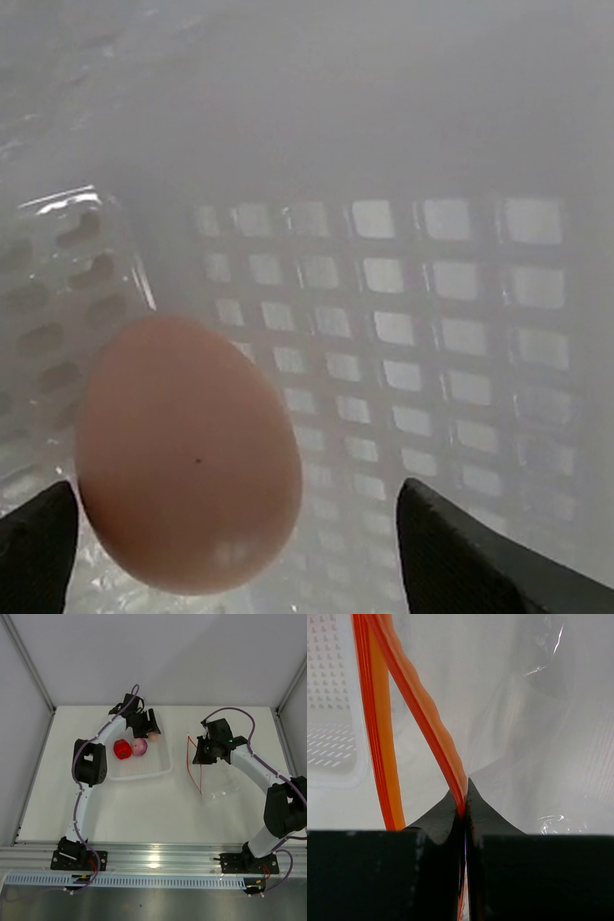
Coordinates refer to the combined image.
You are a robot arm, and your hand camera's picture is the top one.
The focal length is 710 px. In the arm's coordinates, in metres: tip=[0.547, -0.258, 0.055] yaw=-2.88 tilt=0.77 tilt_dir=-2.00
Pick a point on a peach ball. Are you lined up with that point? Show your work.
Peach ball: at (190, 455)
Going straight down, the gripper lands at: (233, 493)
Offset right in the image ≈ -0.012 m
Offset up in the image ≈ 0.013 m
Image right, in the arm's axes = (cos(yaw), sin(yaw)) = (cos(-2.88), sin(-2.88)) = (-0.966, -0.259)
Image up, in the arm's axes = (-sin(yaw), cos(yaw)) = (0.259, -0.966)
Move = offset right × image right + offset up × image up = -0.012 × (-0.966, -0.259) + 0.013 × (0.259, -0.966) = (0.015, -0.009) m
Target = tip + move = (0.547, -0.258) + (0.015, -0.009) = (0.562, -0.267) m
Length of the move = √(0.015² + (-0.009)²) = 0.017 m
Lined up (within 0.02 m)? 0.017 < 0.02, so yes
